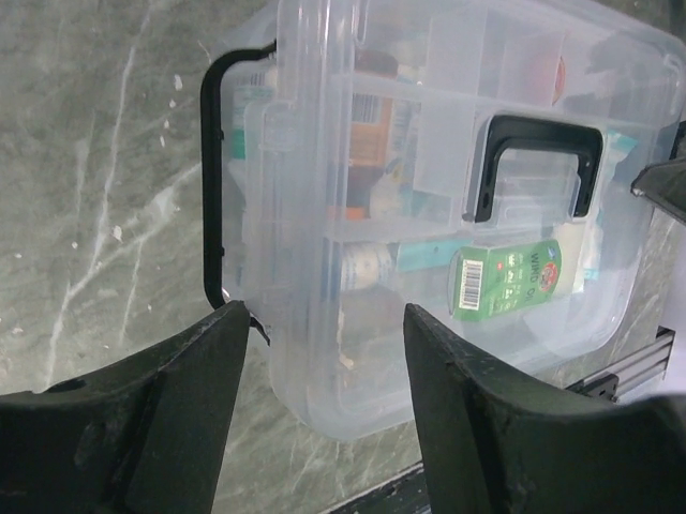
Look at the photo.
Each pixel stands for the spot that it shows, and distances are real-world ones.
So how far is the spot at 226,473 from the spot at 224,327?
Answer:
220 mm.
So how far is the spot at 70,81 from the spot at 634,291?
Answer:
663 mm.
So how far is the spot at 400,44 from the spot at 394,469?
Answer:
370 mm.
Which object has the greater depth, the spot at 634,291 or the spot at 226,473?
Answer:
The spot at 634,291.
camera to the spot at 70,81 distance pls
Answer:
188 mm.
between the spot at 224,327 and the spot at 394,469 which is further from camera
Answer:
The spot at 394,469.
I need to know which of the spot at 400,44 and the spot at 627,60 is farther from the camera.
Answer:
The spot at 627,60.
